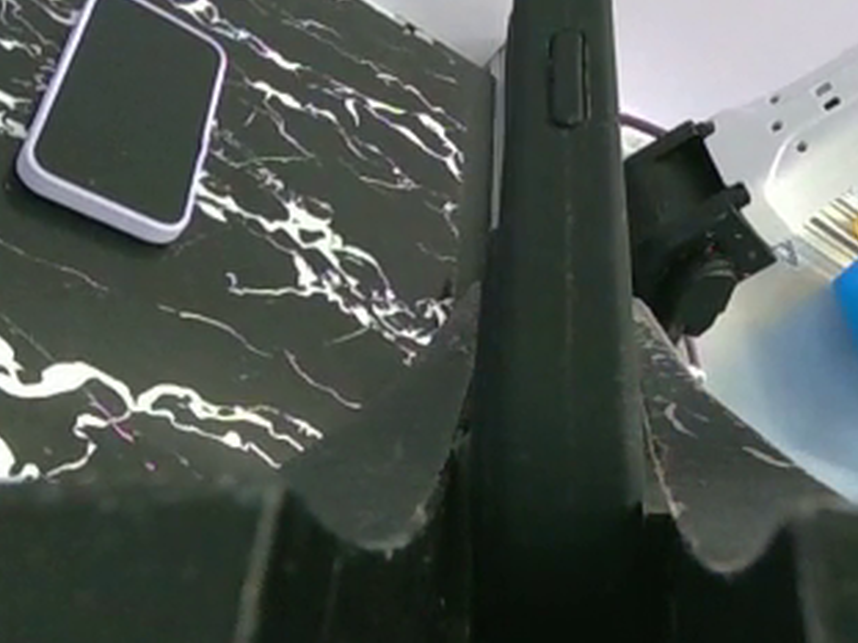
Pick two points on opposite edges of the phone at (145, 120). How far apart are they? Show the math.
Real size ≈ 7.7 cm
Edge pixels: (50, 80), (207, 147)
Apparent size = √((207 - 50)² + (147 - 80)²) = 171 px
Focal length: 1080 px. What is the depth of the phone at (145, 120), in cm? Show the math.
Distance from the camera = focal length · real size / apparent size = 1080 · 7.7 / 171 = 48.6 cm
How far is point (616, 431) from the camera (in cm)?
8.2
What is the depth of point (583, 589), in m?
0.077
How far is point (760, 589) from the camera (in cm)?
4.3
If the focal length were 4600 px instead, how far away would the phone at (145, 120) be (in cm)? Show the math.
Distance from the camera = focal length · real size / apparent size = 4600 · 7.7 / 171 = 207.1 cm
